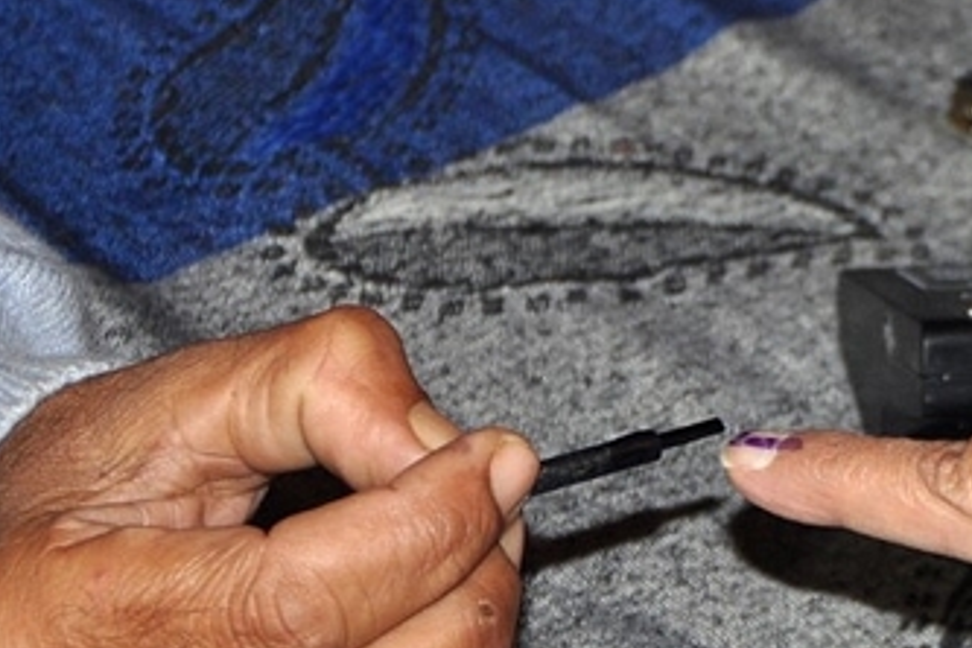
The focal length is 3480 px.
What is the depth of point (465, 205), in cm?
83.2
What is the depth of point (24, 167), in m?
0.83
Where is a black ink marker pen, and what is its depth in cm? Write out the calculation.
Pixel: (620, 453)
Endpoints: (535, 483), (725, 424)
Size in pixels = √((725 - 535)² + (483 - 424)²) = 199 px
True size ≈ 3.9 cm
Depth = focal length · true size / size in pixels = 3480 · 3.9 / 199 = 68.2 cm
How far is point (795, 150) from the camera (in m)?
0.88
